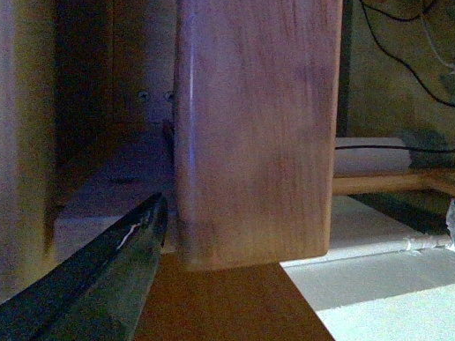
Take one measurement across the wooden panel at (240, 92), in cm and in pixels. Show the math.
Actual size ≈ 4.2 cm
Edge pixels: (176, 90), (337, 96)
Apparent size = √((337 - 176)² + (96 - 90)²) = 161 px
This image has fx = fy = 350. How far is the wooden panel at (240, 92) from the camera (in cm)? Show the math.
Distance from the camera = focal length · actual size / apparent size = 350 · 4.2 / 161 = 9.1 cm
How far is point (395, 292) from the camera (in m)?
0.534
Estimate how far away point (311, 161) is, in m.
0.097
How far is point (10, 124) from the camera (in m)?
0.075
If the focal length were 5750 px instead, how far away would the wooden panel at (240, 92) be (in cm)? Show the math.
Distance from the camera = focal length · actual size / apparent size = 5750 · 4.2 / 161 = 150.0 cm
